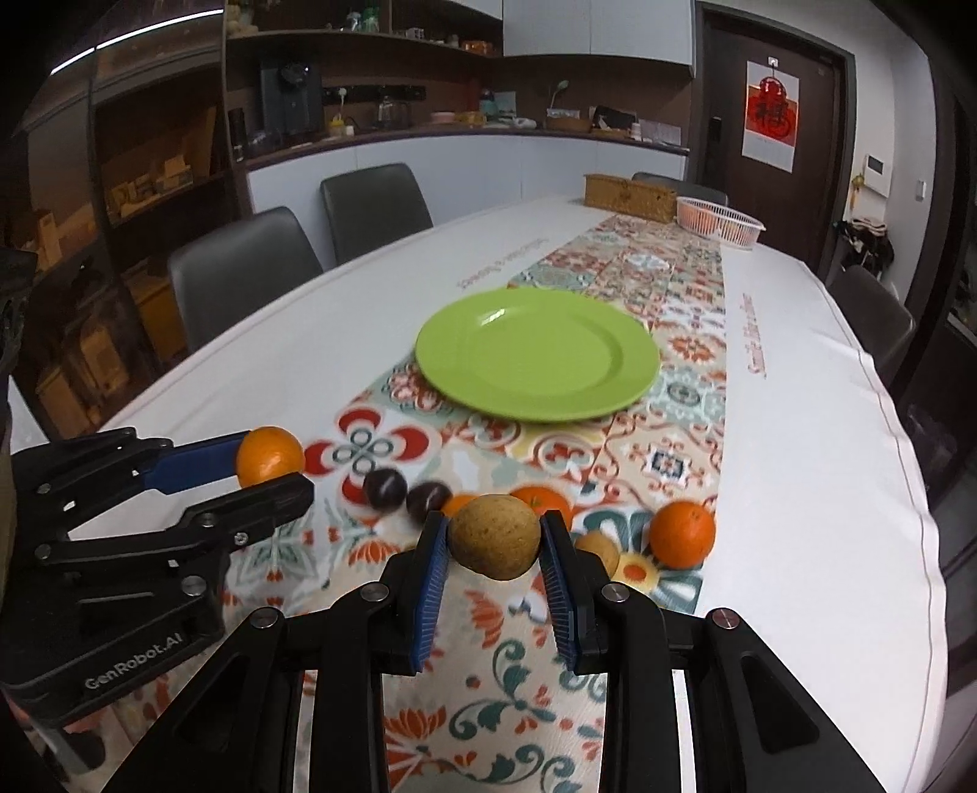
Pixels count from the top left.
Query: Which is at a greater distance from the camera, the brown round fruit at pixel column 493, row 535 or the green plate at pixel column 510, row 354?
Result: green plate
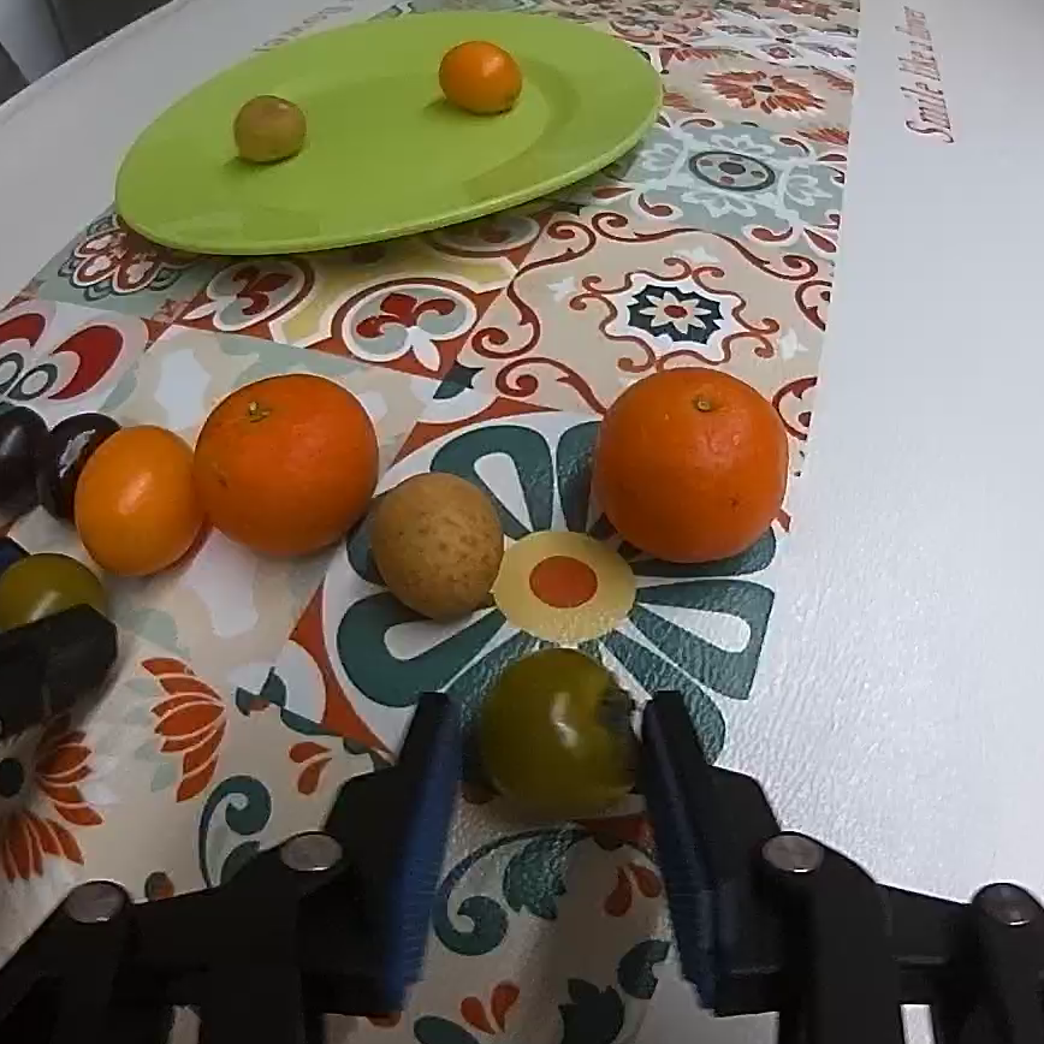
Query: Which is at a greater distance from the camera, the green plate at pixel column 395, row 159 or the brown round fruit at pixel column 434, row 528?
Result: green plate
